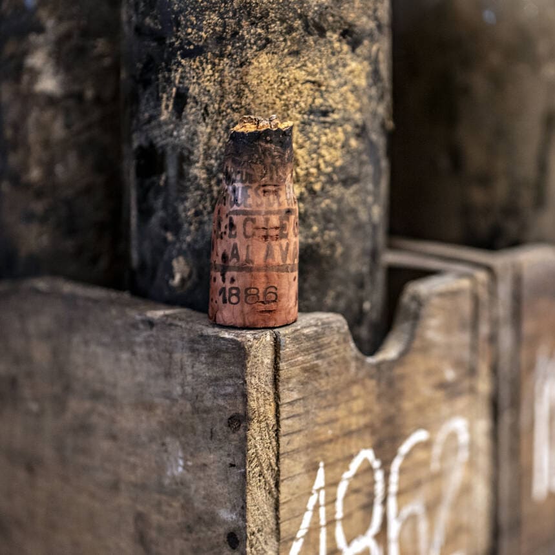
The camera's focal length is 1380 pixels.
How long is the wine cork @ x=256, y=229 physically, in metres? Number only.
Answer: 0.050
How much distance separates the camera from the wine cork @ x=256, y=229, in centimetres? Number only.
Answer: 33.0
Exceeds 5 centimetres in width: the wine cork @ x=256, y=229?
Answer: No.
